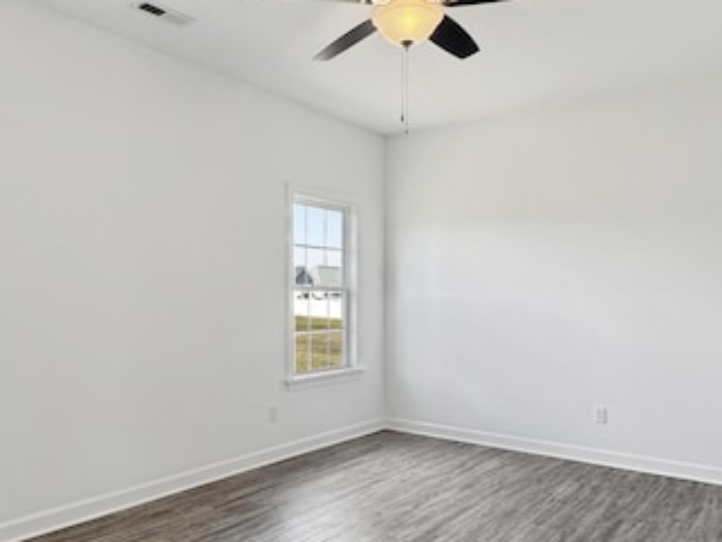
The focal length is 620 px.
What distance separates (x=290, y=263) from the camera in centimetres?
524

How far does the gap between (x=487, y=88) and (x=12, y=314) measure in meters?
3.78

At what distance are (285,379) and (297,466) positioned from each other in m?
0.73

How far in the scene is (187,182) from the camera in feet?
14.3

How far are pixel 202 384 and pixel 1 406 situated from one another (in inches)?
57.3

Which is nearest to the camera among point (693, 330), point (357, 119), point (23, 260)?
point (23, 260)

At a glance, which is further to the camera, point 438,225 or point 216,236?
point 438,225

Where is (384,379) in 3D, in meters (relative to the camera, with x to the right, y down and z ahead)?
(0.22, 1.15, 6.36)

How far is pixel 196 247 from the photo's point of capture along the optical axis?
4.40m

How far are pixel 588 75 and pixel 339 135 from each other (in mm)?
2136

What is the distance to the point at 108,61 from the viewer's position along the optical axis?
3.89 meters

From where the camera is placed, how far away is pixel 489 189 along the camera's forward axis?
5.90 metres

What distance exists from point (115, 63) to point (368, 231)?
9.78ft

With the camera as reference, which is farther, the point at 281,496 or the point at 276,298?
the point at 276,298

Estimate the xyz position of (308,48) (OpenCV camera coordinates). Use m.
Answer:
(-0.37, -1.43, 4.27)

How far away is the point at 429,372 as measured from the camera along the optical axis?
608 cm

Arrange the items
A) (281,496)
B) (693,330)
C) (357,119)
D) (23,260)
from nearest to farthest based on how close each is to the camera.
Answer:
(23,260) → (281,496) → (693,330) → (357,119)

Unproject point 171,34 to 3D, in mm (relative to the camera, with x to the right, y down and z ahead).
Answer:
(-1208, -1453, 3999)

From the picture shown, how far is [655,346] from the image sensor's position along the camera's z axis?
16.4 feet

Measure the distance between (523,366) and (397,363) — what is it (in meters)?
1.29

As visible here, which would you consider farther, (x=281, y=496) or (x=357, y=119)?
(x=357, y=119)

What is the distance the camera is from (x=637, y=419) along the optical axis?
502 cm

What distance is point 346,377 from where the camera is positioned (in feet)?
19.1
